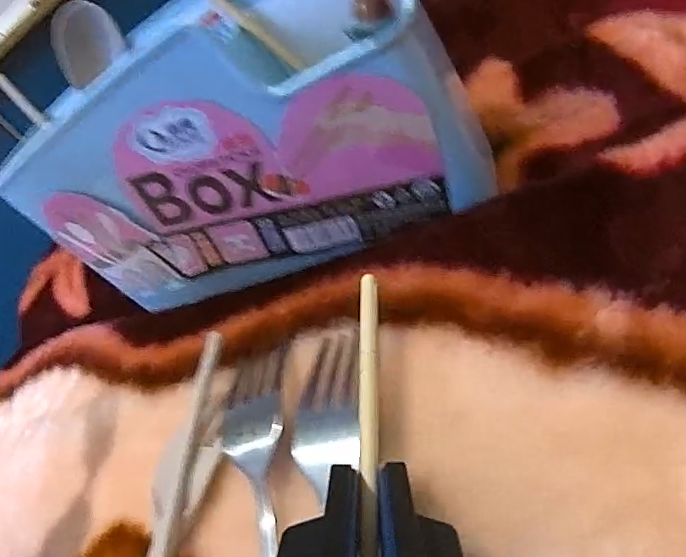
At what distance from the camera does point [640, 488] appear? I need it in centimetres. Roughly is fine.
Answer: about 9 cm
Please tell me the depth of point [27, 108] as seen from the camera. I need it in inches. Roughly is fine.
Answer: about 9 in
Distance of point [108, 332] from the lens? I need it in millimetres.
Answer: about 264 mm
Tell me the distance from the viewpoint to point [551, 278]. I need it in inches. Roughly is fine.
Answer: about 5 in
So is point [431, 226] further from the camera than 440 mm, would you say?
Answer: nope
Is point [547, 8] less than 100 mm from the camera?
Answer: nope
